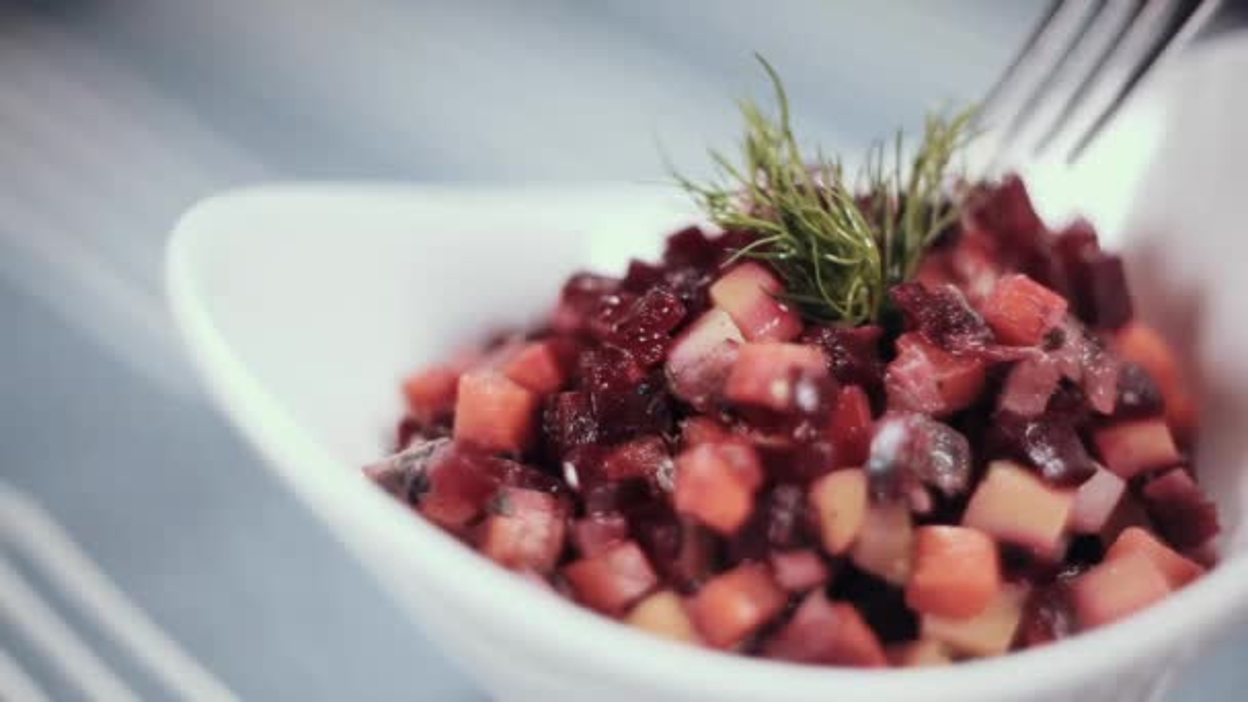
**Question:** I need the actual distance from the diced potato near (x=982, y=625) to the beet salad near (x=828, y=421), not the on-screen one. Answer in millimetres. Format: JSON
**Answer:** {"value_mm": 27}

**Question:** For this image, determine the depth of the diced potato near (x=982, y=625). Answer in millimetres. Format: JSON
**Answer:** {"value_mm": 195}

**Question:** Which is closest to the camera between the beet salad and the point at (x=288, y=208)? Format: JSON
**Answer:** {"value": "beet salad"}

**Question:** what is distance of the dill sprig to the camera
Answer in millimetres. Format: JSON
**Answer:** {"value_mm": 226}

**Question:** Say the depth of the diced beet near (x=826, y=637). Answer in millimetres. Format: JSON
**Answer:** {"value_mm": 187}

